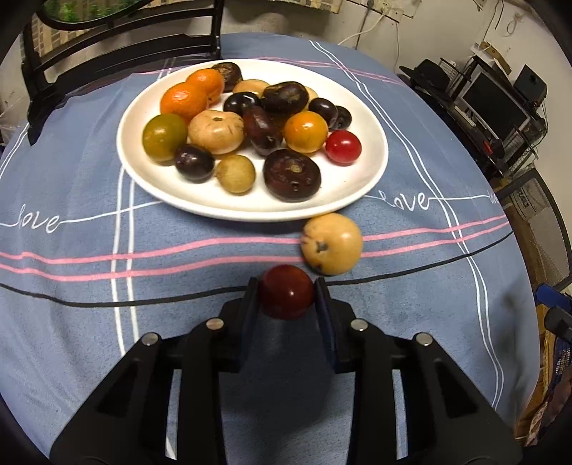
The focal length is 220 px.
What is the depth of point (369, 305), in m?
0.141
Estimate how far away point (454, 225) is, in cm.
19.2
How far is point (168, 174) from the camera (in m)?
0.147
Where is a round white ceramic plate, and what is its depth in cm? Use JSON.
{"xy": [143, 170], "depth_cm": 12.8}
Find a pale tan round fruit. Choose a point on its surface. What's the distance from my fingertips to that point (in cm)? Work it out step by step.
Where the fingertips would meet: at (285, 284), depth: about 13.1 cm
Pale tan round fruit: at (332, 241), depth: about 12.7 cm
Ahead = object depth - fingertip depth = 12.7 - 13.1 = -0.4 cm
Right of the fingertips: about 2.8 cm
Down from the fingertips: about -2.6 cm
Straight-line distance = sqrt(ahead^2 + right^2 + down^2) = sqrt((-0.4)^2 + 2.8^2 + (-2.6)^2) = 3.8 cm
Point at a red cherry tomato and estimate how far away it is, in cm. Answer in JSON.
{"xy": [342, 146], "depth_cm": 17.5}
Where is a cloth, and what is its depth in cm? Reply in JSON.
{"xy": [118, 236], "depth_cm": 12.7}
